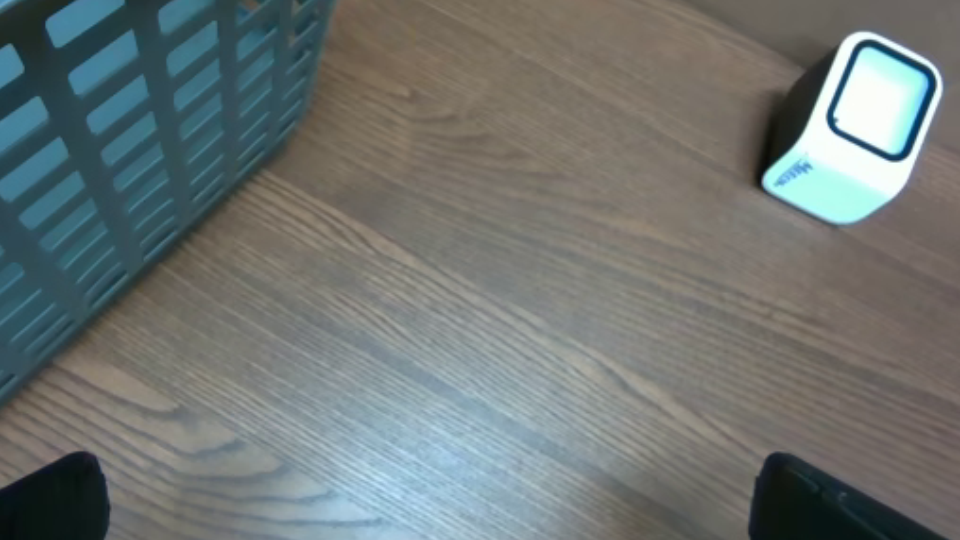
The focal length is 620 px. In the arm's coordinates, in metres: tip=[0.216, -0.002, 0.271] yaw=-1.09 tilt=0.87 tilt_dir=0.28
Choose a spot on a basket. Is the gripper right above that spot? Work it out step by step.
Basket: at (68, 84)
Where the gripper would land: (299, 514)
Error right in the image ≈ -0.092 m
Error up in the image ≈ 0.118 m
Image right, in the arm's axes = (cos(yaw), sin(yaw)) = (cos(-1.09), sin(-1.09)) = (0.462, -0.887)
Image up, in the arm's axes = (-sin(yaw), cos(yaw)) = (0.887, 0.462)
Move = error right × image right + error up × image up = -0.092 × (0.462, -0.887) + 0.118 × (0.887, 0.462) = (0.062, 0.136) m
New position = tip + move = (0.216, -0.002) + (0.062, 0.136) = (0.278, 0.134) m
Distance to move = √(0.062² + 0.136²) = 0.149 m
Lined up (within 0.02 m)? 0.149 ≥ 0.02, so no
